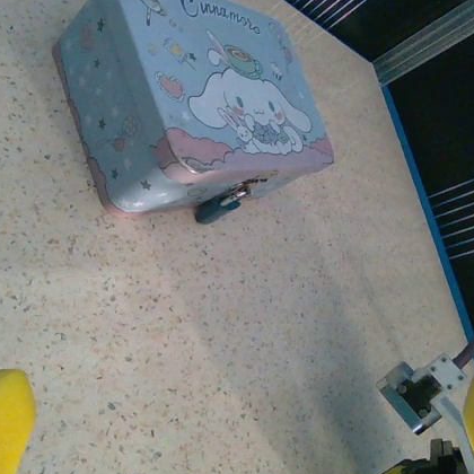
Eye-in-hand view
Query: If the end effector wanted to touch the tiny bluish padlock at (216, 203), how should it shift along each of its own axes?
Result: 0.9 in left, 1.9 in down, 8.6 in forward
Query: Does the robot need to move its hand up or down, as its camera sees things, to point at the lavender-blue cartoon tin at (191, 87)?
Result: Up
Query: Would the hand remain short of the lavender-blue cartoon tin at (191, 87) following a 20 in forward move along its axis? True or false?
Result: False
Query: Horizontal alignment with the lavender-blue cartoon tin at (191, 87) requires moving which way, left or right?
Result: Left
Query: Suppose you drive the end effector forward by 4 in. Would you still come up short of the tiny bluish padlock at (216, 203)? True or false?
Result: True
